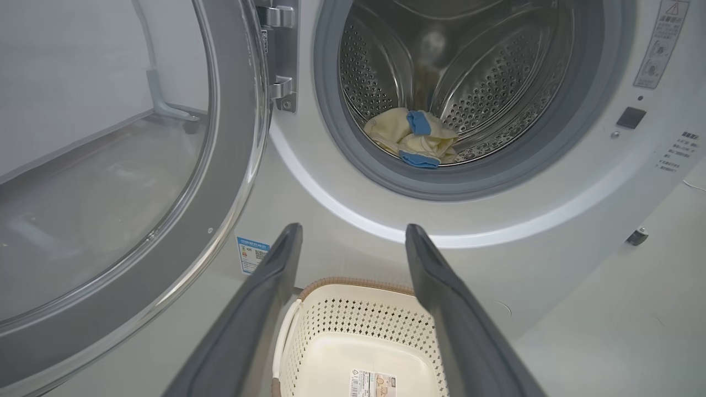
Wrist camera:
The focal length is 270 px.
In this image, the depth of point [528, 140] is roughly 36 cm.
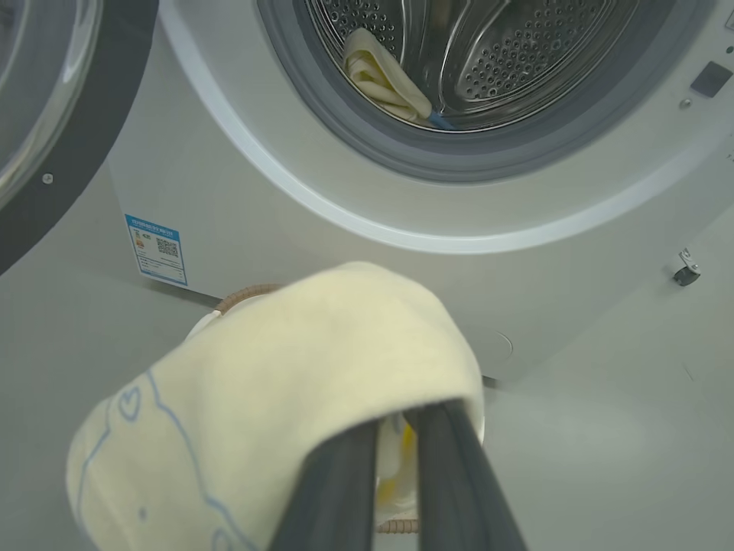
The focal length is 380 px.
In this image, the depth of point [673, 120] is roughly 28 cm.
